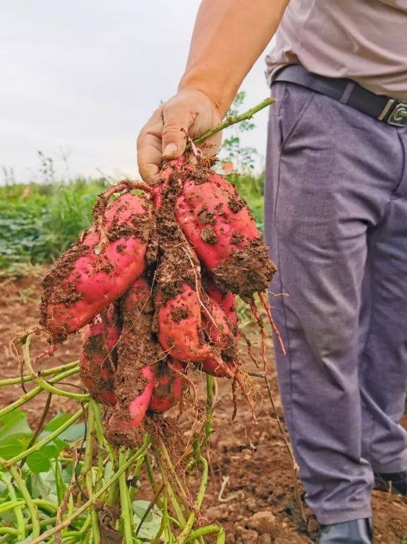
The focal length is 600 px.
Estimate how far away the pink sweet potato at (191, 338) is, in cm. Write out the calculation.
Edges: (184, 284), (229, 377)
Actual size ≈ 16.1 cm
Apparent size = √((229 - 184)² + (377 - 284)²) = 103 px
Depth = focal length × actual size / apparent size = 600 × 16.1 / 103 = 93.8 cm
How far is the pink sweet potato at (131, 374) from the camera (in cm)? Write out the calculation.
Edges: (146, 277), (128, 446)
Actual size ≈ 26.6 cm
Apparent size = √((146 - 128)² + (446 - 277)²) = 170 px
Depth = focal length × actual size / apparent size = 600 × 26.6 / 170 = 93.9 cm
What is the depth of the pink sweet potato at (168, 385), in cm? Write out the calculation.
Edges: (172, 358), (160, 413)
Actual size ≈ 9.0 cm
Apparent size = √((172 - 160)² + (413 - 358)²) = 56 px
Depth = focal length × actual size / apparent size = 600 × 9.0 / 56 = 96.4 cm
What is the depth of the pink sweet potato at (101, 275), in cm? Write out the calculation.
Edges: (149, 202), (40, 325)
Actual size ≈ 25.8 cm
Apparent size = √((149 - 40)² + (325 - 202)²) = 164 px
Depth = focal length × actual size / apparent size = 600 × 25.8 / 164 = 94.4 cm
